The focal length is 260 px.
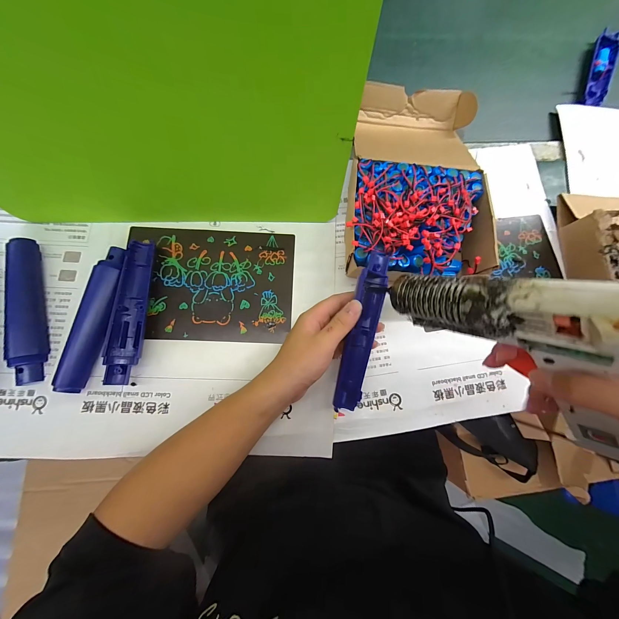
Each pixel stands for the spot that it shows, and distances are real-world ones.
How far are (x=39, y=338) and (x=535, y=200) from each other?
671mm

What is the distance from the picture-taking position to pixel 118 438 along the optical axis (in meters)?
0.278

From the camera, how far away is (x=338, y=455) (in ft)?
1.339

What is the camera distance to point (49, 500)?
35.9cm

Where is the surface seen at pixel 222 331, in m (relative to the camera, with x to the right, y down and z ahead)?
(-0.105, 0.027, 0.315)

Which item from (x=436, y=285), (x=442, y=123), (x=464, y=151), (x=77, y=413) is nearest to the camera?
(x=436, y=285)

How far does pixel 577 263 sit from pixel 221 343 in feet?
1.534

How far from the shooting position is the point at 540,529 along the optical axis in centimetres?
93.1

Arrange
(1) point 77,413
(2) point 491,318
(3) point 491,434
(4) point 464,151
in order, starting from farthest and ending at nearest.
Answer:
(3) point 491,434 > (4) point 464,151 > (1) point 77,413 > (2) point 491,318

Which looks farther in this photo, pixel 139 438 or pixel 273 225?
pixel 273 225

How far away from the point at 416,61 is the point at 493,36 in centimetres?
15.7

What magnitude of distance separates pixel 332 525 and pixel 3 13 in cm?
70.1

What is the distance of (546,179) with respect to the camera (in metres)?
0.388

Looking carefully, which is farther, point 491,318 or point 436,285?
point 436,285

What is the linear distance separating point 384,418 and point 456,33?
63.9 cm

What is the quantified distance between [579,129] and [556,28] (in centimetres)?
22.6

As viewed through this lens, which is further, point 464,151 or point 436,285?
point 464,151

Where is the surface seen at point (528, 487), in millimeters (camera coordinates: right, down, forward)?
(561, 455, 666)

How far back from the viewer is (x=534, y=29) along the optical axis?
461mm

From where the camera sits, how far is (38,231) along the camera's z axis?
0.317 metres

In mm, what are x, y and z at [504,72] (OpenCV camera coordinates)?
(329, -401, 440)

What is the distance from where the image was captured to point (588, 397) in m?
0.154

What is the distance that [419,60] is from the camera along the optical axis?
0.433 meters
